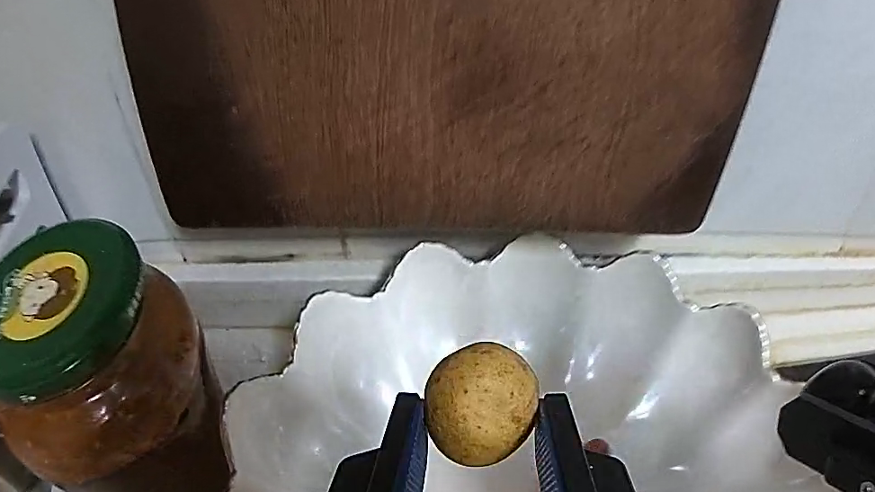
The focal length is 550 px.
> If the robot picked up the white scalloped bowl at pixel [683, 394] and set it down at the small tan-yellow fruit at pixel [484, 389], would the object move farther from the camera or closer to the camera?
closer
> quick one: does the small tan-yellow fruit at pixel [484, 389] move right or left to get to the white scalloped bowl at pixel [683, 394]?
right
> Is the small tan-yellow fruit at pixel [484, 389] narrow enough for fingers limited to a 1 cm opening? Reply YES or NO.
NO
